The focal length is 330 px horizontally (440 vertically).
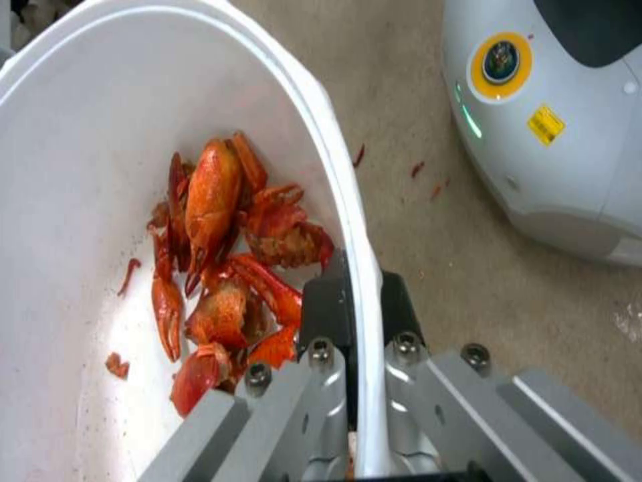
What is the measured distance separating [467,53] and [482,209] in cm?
28.3

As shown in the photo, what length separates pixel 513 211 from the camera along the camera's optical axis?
599mm

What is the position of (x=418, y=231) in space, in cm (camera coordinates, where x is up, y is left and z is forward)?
(2.2, -23.6, 79.6)

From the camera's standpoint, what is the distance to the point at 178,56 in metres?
0.155

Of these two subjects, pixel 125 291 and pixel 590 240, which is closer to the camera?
pixel 125 291

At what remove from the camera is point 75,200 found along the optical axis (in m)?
0.188

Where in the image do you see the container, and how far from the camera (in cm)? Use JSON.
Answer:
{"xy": [67, 200], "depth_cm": 18.6}

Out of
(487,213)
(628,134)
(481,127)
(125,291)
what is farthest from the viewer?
(487,213)

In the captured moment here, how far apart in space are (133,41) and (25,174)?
0.079 m

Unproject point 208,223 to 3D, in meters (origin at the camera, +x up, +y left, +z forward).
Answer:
(0.007, 0.058, 0.170)

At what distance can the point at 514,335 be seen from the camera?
2.196 feet

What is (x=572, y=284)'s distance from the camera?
0.637 m

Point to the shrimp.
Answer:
[220,267]

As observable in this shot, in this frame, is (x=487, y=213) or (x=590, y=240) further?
(x=487, y=213)

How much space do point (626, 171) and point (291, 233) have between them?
19.83 inches

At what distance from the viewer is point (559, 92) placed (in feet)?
1.551

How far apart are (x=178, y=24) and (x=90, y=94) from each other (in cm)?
6.1

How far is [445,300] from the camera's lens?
0.741 m

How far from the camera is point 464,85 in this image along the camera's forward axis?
55.2 centimetres
